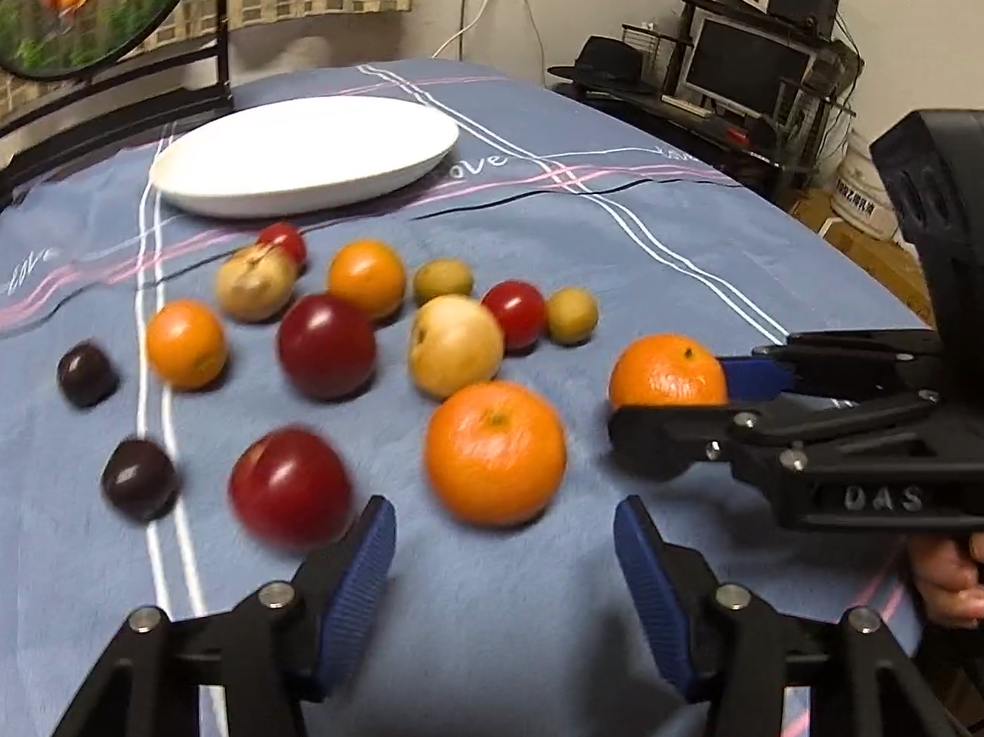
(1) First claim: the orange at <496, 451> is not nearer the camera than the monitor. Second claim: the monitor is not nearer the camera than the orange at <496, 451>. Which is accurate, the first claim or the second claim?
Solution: The second claim.
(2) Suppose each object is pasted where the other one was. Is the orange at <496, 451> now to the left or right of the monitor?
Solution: Right.
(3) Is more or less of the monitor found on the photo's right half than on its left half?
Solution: More.
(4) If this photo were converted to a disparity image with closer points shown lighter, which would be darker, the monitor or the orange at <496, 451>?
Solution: The monitor.
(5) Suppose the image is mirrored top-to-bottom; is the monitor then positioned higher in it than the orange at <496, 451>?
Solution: No.
